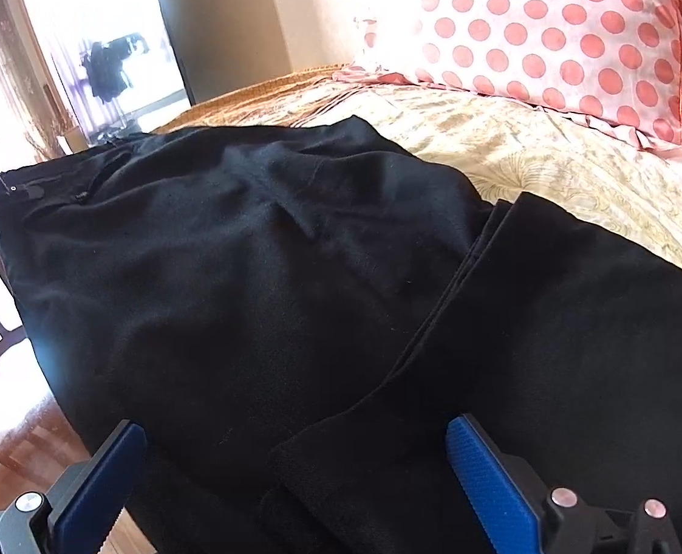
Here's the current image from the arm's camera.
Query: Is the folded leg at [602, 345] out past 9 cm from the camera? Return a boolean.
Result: true
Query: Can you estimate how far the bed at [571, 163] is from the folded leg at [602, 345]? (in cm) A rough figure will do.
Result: 20 cm
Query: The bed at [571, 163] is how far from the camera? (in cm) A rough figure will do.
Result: 25 cm
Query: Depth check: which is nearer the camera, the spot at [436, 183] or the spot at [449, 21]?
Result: the spot at [436, 183]
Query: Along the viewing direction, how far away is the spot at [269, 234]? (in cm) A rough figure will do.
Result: 19 cm
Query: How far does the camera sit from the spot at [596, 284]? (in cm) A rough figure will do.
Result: 14 cm
